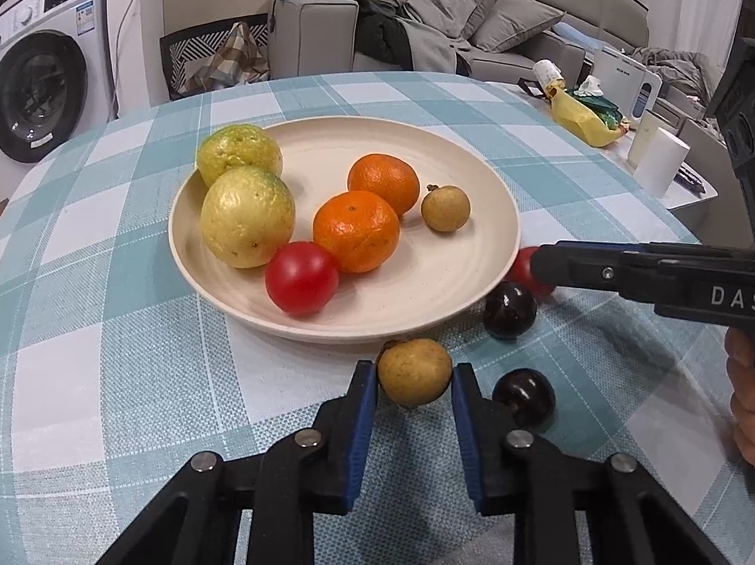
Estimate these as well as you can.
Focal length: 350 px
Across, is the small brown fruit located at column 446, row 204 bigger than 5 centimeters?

nope

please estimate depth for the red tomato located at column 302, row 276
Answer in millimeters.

152 millimeters

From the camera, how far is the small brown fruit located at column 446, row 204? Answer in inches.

8.2 inches

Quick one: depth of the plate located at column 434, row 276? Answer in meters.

0.202 meters

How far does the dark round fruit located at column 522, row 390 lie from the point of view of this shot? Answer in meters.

0.142 meters

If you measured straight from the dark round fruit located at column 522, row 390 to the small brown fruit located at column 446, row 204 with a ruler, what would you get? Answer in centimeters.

12.0 centimeters

